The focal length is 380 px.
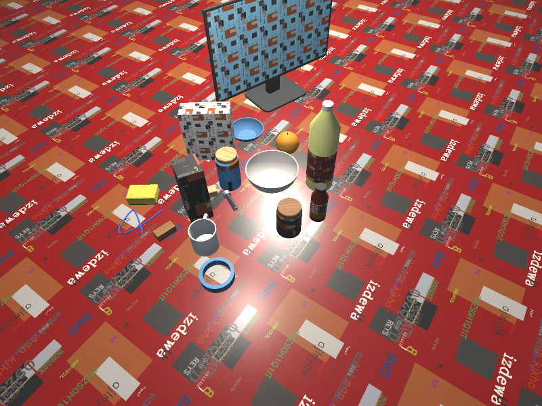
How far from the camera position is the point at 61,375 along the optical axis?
2.900 ft

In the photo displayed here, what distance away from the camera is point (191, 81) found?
164.8cm

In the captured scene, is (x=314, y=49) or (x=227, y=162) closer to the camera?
(x=227, y=162)

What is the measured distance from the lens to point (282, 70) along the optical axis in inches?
59.35

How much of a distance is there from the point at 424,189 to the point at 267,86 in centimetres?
74.2

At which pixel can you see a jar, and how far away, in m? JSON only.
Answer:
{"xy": [288, 218], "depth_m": 1.037}

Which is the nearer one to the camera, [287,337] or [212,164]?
[287,337]

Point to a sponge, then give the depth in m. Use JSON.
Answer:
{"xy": [143, 195], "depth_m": 1.189}

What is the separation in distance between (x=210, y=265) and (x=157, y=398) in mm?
346

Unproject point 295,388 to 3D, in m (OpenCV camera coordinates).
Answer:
(0.056, 0.421, 0.856)

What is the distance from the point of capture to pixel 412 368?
879 mm

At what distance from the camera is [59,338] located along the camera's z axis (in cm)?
93.9

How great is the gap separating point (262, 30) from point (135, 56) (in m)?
0.769

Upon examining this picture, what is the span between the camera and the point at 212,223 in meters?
1.070

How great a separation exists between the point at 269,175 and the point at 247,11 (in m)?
0.543

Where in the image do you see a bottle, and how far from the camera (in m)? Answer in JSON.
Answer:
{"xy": [318, 203], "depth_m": 1.083}

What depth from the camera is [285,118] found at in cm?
147.5

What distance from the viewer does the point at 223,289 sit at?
100.5 cm

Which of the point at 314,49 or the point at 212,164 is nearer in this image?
the point at 212,164

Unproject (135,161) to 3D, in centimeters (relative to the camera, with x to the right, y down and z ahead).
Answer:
(-47.7, -14.7, 133.6)
